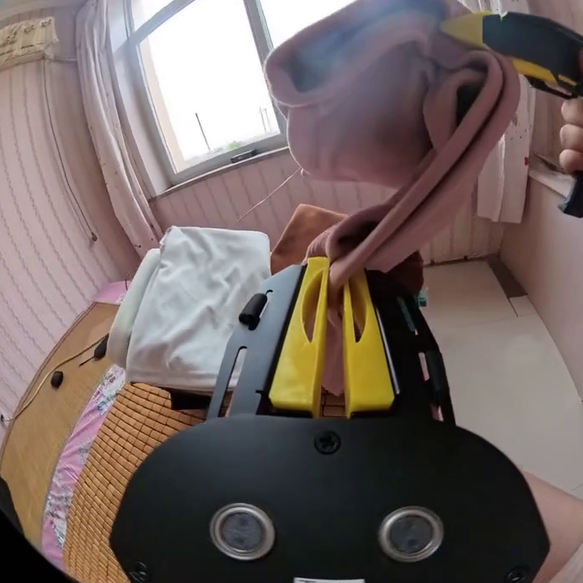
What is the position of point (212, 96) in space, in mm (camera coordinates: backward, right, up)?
(-1403, -690, 1444)

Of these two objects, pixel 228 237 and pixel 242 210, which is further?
pixel 242 210

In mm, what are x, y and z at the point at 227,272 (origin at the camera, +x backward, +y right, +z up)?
(-597, -162, 45)

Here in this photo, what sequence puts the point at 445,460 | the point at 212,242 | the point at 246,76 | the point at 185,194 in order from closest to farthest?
the point at 445,460 → the point at 212,242 → the point at 246,76 → the point at 185,194

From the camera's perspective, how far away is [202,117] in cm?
153.3

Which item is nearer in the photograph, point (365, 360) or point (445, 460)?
point (445, 460)

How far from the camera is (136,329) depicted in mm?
459

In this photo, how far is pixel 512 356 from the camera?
962mm

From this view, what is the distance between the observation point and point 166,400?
0.73 m

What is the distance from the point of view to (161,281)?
548mm

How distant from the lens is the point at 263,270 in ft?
1.98

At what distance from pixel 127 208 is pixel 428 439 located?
2.20 m

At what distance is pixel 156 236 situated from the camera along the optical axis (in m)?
1.81

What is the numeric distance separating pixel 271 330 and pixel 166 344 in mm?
444

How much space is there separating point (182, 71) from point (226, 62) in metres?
0.39

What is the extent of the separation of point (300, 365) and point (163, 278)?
0.58 m

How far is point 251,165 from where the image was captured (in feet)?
4.88

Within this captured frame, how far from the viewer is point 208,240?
2.103ft

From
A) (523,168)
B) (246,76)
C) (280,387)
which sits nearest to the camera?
(280,387)

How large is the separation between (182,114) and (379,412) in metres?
2.30

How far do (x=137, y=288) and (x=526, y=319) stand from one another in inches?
77.64

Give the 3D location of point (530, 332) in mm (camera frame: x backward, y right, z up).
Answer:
(-984, 1453, -327)
